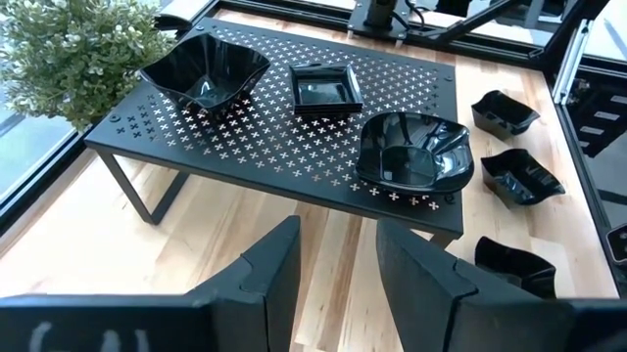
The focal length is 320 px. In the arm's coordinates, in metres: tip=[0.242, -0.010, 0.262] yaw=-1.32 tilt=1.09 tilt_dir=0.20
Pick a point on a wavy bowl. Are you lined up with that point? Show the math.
Wavy bowl: at (205, 72)
Where the gripper would land if lowered straight down: below the image
Gap right in the image ≈ -0.117 m
Gap up in the image ≈ 0.240 m
Image right, in the arm's axes = (cos(yaw), sin(yaw)) = (cos(-1.32), sin(-1.32)) = (0.248, -0.969)
Image up, in the arm's axes = (-sin(yaw), cos(yaw)) = (0.969, 0.248)
Move = gap right * image right + gap up * image up = -0.117 * (0.248, -0.969) + 0.240 * (0.969, 0.248) = (0.204, 0.173) m
New position = tip + move = (0.242, -0.010) + (0.204, 0.173) = (0.446, 0.163) m
Distance to move = sqrt(0.204^2 + 0.173^2) = 0.267 m
Lined up (within 0.02 m)? 0.267 >= 0.02, so no
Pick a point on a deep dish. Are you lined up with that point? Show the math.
Deep dish: at (414, 152)
Where the gripper would land if lowered straight down: below the image
Gap right in the image ≈ 0.080 m
Gap up in the image ≈ 0.136 m
Image right, in the arm's axes = (cos(yaw), sin(yaw)) = (cos(-1.32), sin(-1.32)) = (0.248, -0.969)
Image up, in the arm's axes = (-sin(yaw), cos(yaw)) = (0.969, 0.248)
Move = gap right * image right + gap up * image up = 0.080 * (0.248, -0.969) + 0.136 * (0.969, 0.248) = (0.152, -0.044) m
New position = tip + move = (0.242, -0.010) + (0.152, -0.044) = (0.394, -0.054) m
Distance to move = sqrt(0.152^2 + (-0.044)^2) = 0.158 m
Lined up (within 0.02 m)? 0.158 >= 0.02, so no
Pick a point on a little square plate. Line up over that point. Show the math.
Little square plate: at (326, 87)
Where the gripper would land if lowered straight down: below the image
Gap right in the image ≈ 0.007 m
Gap up in the image ≈ 0.216 m
Image right, in the arm's axes = (cos(yaw), sin(yaw)) = (cos(-1.32), sin(-1.32)) = (0.248, -0.969)
Image up, in the arm's axes = (-sin(yaw), cos(yaw)) = (0.969, 0.248)
Move = gap right * image right + gap up * image up = 0.007 * (0.248, -0.969) + 0.216 * (0.969, 0.248) = (0.211, 0.047) m
New position = tip + move = (0.242, -0.010) + (0.211, 0.047) = (0.453, 0.037) m
Distance to move = sqrt(0.211^2 + 0.047^2) = 0.216 m
Lined up to begin with (within 0.02 m)? 0.216 >= 0.02, so no
